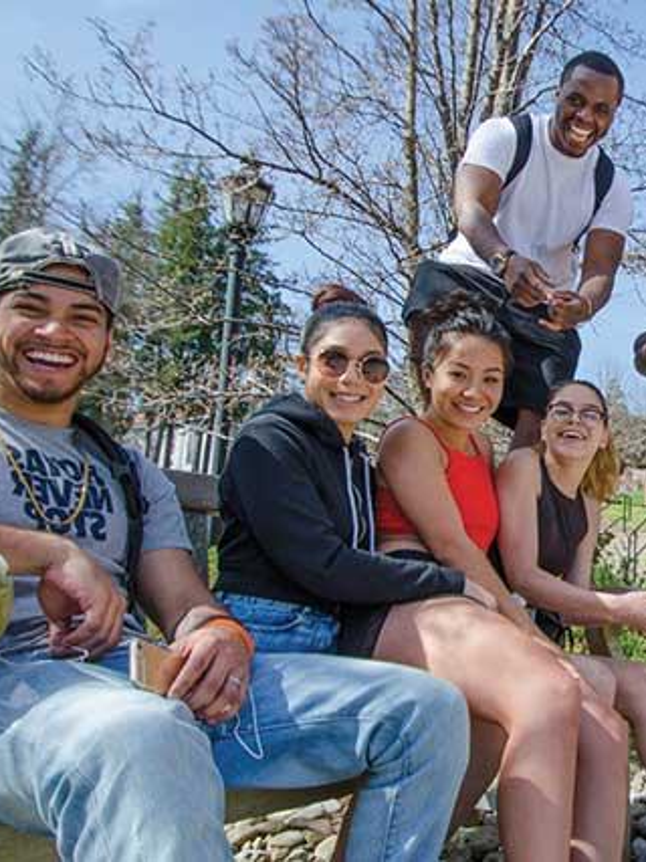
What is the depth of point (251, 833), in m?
3.256
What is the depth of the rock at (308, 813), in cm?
333.3
